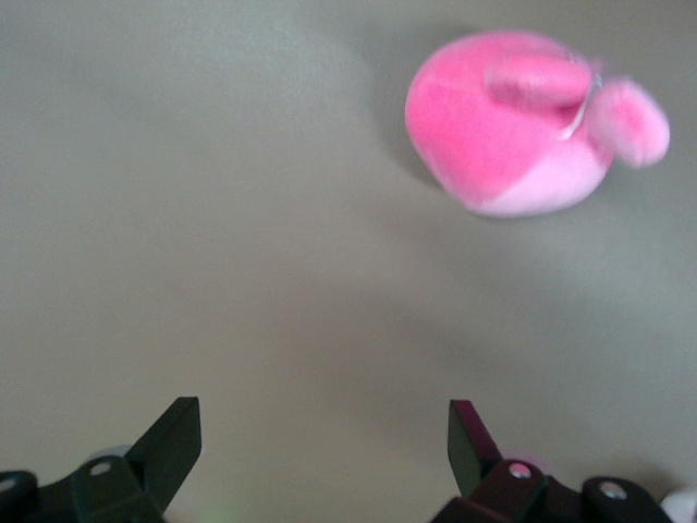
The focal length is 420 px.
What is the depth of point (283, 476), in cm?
58.1
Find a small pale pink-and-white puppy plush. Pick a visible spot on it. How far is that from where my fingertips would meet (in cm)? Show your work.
Where the fingertips would meet: at (325, 425), depth ≈ 16.4 cm
Small pale pink-and-white puppy plush: at (518, 125), depth ≈ 29.9 cm
Ahead = object depth − fingertip depth = 29.9 − 16.4 = 13.5 cm
Right of the fingertips ≈ 12.9 cm
Down from the fingertips ≈ -16.2 cm
Distance = √(ahead² + right² + down²) = √(13.5² + 12.9² + (-16.2)²) = 24.7 cm
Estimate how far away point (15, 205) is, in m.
0.497
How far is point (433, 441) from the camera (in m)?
0.549
